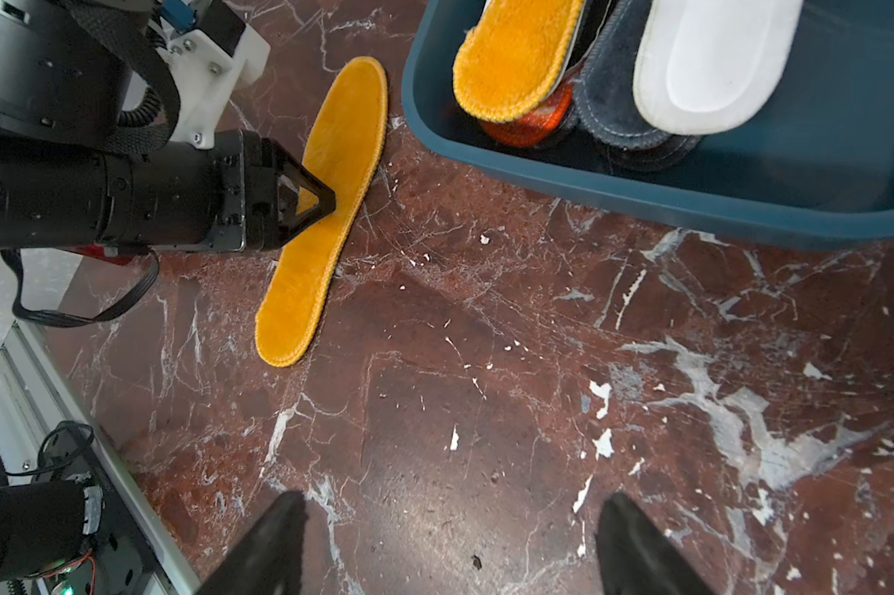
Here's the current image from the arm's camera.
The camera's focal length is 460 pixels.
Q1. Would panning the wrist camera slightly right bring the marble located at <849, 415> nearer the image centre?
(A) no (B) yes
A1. B

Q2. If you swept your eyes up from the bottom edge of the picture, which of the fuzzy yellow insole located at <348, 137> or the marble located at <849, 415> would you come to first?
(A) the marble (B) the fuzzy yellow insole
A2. A

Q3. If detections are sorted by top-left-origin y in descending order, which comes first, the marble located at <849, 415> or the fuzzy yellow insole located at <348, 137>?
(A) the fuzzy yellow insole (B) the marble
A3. B

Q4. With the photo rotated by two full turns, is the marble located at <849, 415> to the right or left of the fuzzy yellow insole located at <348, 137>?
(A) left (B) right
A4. B

